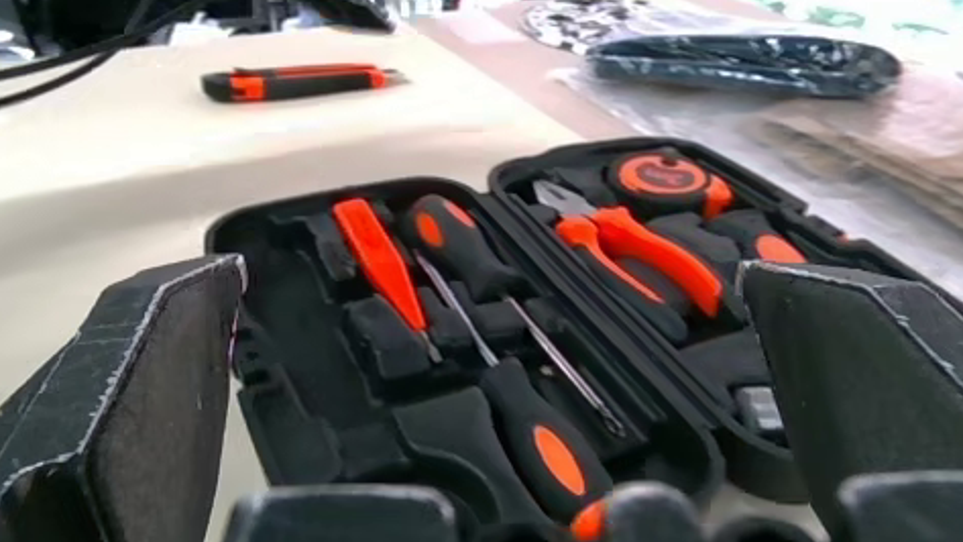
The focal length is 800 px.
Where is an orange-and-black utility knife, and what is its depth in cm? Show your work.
Position in the image: (298, 82)
Endpoints: (202, 87), (403, 78)
Size in pixels = √((403 − 202)² + (87 − 78)²) = 201 px
True size ≈ 16.0 cm
Depth = focal length × true size / size in pixels = 800 × 16.0 / 201 = 63.7 cm
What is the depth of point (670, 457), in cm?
27.5
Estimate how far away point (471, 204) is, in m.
0.418
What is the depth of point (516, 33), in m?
0.780
